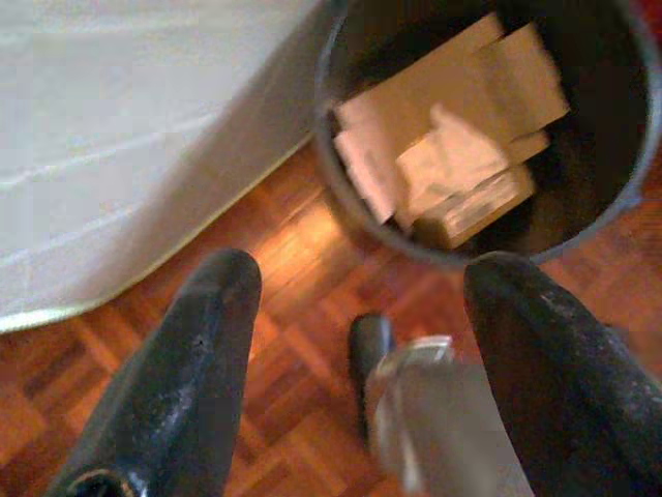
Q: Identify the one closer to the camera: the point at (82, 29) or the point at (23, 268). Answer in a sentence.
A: Between the point at (82, 29) and the point at (23, 268), the one closer to the camera is the point at (82, 29).
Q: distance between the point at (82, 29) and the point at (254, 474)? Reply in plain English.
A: Straight-line distance, the point at (82, 29) to the point at (254, 474): 602 mm.
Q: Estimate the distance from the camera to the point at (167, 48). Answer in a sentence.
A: The distance from the camera to the point at (167, 48) is 307 mm.
